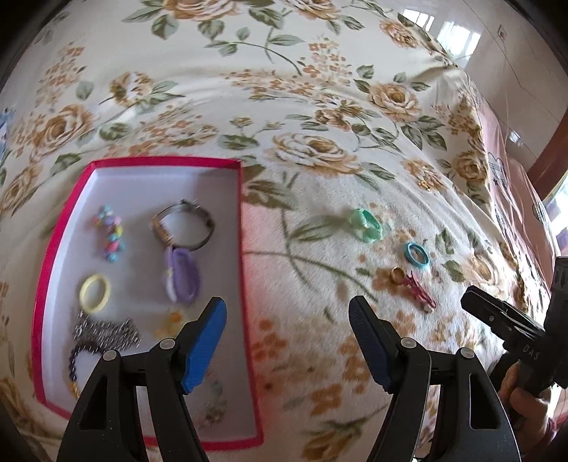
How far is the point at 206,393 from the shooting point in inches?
5.71

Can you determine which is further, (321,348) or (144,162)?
(144,162)

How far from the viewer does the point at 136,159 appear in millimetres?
227

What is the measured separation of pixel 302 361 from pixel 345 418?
0.074 meters

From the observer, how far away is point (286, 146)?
0.346 metres

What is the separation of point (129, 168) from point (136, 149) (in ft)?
0.288

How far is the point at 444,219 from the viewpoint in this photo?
35.2 centimetres

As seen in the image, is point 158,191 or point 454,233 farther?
point 454,233

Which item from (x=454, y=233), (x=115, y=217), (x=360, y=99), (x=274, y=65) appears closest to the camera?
(x=115, y=217)

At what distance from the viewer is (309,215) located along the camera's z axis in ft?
0.919

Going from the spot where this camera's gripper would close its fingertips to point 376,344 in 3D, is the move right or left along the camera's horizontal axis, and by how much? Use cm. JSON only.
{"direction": "right", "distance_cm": 3.5}

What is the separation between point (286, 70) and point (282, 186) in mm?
362

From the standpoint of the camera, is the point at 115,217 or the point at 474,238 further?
the point at 474,238

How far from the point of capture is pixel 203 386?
14.8 centimetres

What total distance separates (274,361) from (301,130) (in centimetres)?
38.2

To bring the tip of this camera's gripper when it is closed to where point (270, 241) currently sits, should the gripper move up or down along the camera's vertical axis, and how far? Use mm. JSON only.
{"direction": "up", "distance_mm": 36}

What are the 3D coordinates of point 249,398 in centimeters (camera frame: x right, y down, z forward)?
(-3.2, 13.2, 15.2)

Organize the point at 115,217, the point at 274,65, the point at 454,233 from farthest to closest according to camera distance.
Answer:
the point at 274,65 → the point at 454,233 → the point at 115,217

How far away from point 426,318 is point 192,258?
28.1 centimetres

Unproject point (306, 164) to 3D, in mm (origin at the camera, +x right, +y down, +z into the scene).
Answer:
(30, -123, 331)

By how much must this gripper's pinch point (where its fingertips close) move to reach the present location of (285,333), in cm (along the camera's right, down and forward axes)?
(-0.1, 4.9, 6.3)

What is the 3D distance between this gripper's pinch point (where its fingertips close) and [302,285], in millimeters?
96

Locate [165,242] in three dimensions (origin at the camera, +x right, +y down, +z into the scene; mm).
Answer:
(-118, 0, 194)

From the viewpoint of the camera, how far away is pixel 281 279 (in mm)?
225

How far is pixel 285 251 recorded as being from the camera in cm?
24.5

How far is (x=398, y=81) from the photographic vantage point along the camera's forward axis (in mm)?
494

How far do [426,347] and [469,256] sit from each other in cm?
23.6
